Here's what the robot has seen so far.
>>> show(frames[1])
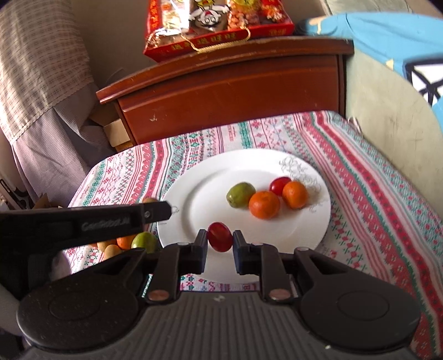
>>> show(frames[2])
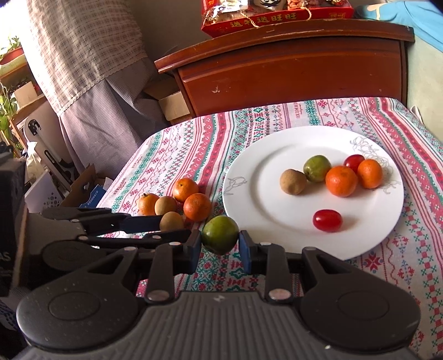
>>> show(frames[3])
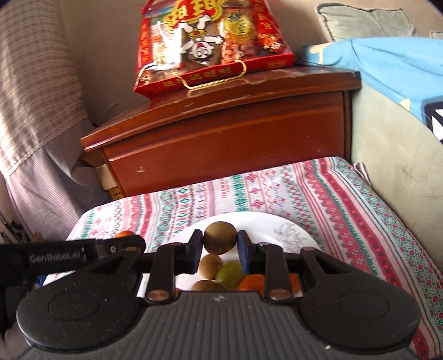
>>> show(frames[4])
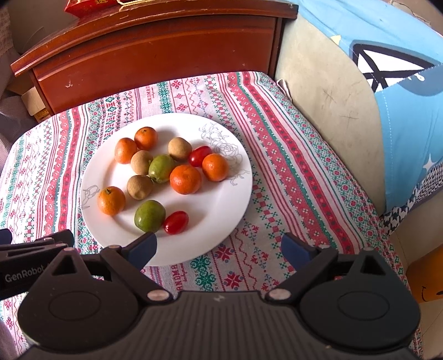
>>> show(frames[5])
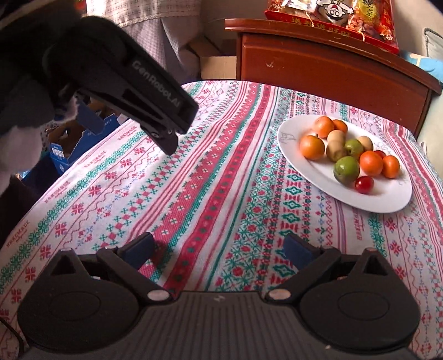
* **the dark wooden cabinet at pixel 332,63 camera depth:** 31 cm.
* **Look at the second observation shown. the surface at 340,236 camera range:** 15 cm.
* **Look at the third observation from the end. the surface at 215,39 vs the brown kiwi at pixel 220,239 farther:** The surface at 215,39.
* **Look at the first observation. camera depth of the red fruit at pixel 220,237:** 14 cm.
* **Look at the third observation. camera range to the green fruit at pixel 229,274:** 19 cm.
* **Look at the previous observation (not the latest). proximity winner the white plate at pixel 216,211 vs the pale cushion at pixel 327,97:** The white plate.
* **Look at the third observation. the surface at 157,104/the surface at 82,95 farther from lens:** The surface at 82,95.
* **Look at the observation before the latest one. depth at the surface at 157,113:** 30 cm.
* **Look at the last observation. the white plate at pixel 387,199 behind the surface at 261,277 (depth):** 4 cm.
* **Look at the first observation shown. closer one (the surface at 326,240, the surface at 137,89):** The surface at 326,240.
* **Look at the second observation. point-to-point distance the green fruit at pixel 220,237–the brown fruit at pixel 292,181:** 10 cm.
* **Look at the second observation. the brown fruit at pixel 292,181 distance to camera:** 19 cm.
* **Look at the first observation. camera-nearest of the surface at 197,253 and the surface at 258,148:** The surface at 197,253.
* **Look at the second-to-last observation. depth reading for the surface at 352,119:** 22 cm.
